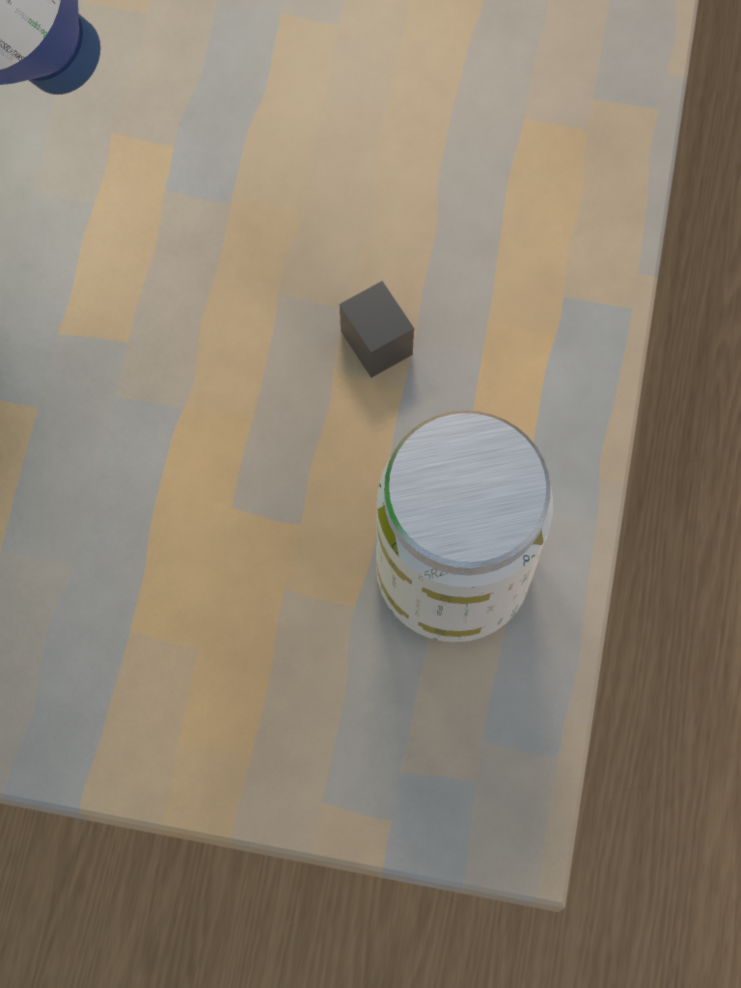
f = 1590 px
(1) How far away does the spot at (347, 342) sit from the point where this was shot?
Solution: It's 0.800 m away.
(2) is the jar @ (461, 525) behind the block @ (376, 329) depth-wise
(yes/no)
Solution: No
(3) Give the depth of the spot at (683, 948) relative to the camera.
Solution: Maybe 1.315 m.
(4) Given 0.3 m, is the spot at (420, 542) nearer the camera than that? (yes/no)
Solution: No
(5) I want to know how far the block @ (376, 329) is from the jar @ (461, 525).
Solution: That's roughly 0.161 m.
(6) Please report the distance between the lens and the spot at (555, 548).
Solution: The camera is 0.766 m from the spot at (555, 548).
(7) Is the distance from the camera to the spot at (69, 430) greater than the distance to the spot at (458, 938)? (yes/no)
Solution: No
